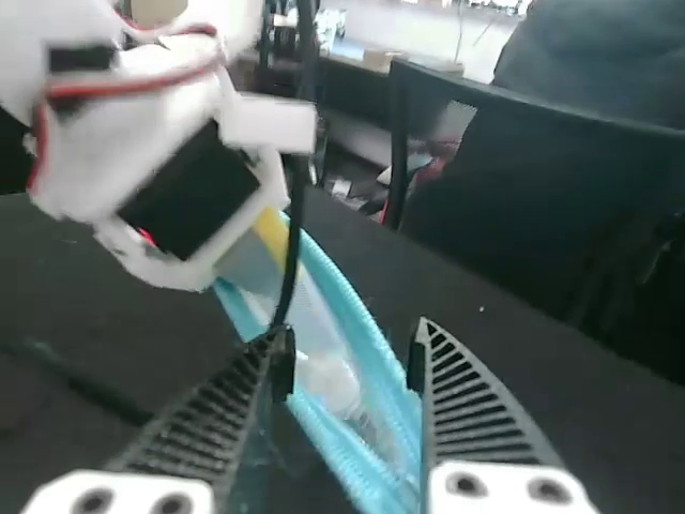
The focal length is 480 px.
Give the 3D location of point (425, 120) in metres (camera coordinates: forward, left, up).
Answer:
(0.776, -0.143, 0.209)

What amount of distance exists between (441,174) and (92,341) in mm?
584

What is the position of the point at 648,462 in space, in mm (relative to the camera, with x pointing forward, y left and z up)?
(345, -222, -150)

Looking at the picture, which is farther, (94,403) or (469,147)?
(469,147)

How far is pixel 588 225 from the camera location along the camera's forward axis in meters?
0.67

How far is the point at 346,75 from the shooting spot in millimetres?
2136

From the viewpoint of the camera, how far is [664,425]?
37.6 centimetres

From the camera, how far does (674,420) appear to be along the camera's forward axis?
38.1 centimetres

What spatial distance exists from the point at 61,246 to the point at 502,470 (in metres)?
0.49

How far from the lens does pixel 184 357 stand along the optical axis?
0.38 metres

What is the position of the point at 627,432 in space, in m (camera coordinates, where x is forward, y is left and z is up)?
(0.366, -0.220, -0.136)

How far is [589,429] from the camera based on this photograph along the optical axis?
36.3 centimetres

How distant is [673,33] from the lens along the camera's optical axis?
23.96 inches

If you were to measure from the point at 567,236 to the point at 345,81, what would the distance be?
1.66 meters

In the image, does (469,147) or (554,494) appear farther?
(469,147)

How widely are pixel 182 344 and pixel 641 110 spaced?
2.083ft

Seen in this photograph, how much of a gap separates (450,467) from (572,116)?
2.075 ft

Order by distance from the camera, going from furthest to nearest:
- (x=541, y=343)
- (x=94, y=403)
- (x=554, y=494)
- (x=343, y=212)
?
(x=343, y=212), (x=541, y=343), (x=94, y=403), (x=554, y=494)

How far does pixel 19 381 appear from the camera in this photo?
0.33 metres

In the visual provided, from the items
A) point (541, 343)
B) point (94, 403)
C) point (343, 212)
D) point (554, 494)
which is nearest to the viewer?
point (554, 494)

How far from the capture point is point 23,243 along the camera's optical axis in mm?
469

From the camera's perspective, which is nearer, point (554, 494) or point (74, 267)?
point (554, 494)
